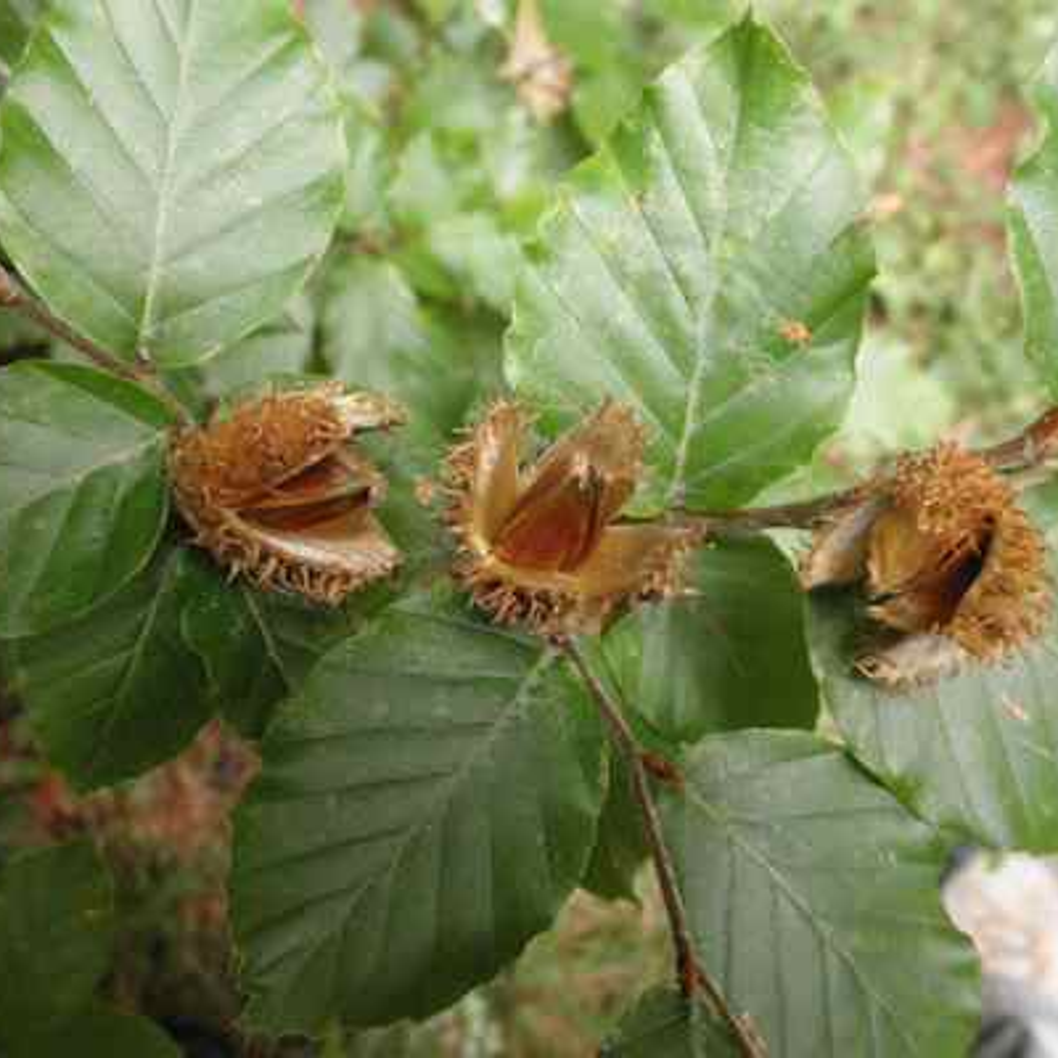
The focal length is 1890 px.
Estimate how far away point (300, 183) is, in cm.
21.7
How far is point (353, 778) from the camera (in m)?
0.212
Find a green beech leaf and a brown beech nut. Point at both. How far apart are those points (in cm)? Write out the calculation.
Green beech leaf: pixel (704, 276), depth ≈ 22.1 cm
Brown beech nut: pixel (559, 525), depth ≈ 20.9 cm
Difference across the image ≈ 3.4 cm
Depth difference = 22.1 − 20.9 = 1.2 cm
Distance = √(difference across the image² + depth difference²) = √(3.4² + 1.2²) = 3.6 cm
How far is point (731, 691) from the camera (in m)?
0.227
